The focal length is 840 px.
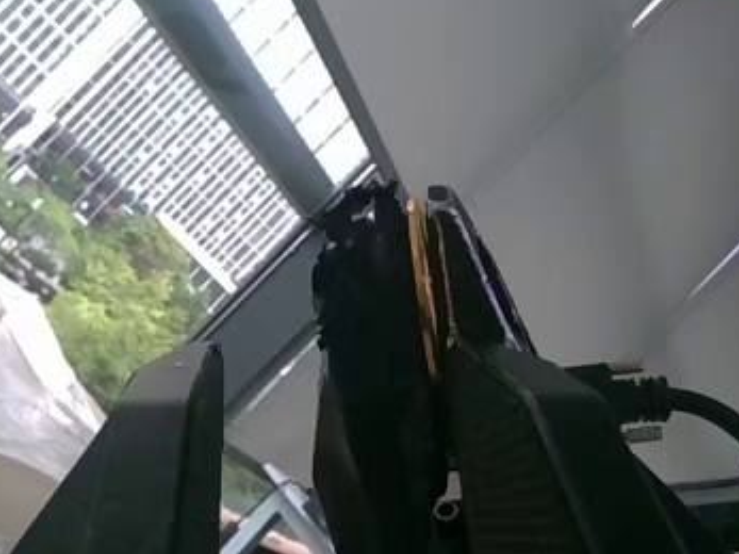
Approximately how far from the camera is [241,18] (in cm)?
142.7

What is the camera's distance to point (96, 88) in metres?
1.362

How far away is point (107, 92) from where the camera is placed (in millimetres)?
1377

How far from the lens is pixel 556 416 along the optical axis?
77 millimetres

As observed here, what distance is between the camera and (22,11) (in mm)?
1217

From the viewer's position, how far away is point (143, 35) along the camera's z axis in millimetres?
1362

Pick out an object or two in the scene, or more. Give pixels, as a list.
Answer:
- gold coin (420,265)

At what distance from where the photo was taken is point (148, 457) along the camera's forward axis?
0.070m
